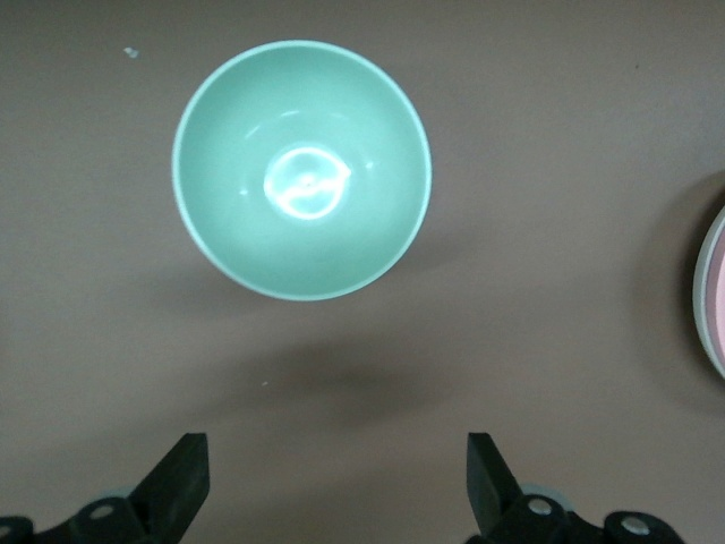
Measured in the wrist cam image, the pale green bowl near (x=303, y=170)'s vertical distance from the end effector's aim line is 12 centimetres up.
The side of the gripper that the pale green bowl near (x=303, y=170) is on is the left.
